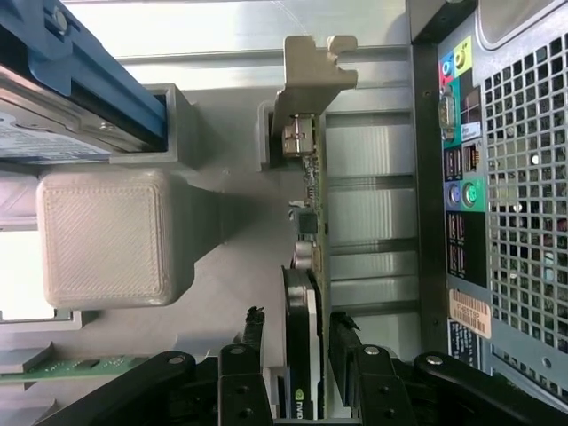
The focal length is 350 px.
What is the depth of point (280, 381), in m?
0.201
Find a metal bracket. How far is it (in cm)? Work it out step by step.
Location: (316, 80)
Opposite edges: (285, 86), (355, 86)
Size in pixels = 355 − 285 = 70 px
True size ≈ 1.9 cm
Distance = focal length × true size / size in pixels = 350 × 1.9 / 70 = 9.5 cm
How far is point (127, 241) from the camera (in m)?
0.069
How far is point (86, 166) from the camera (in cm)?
20.3
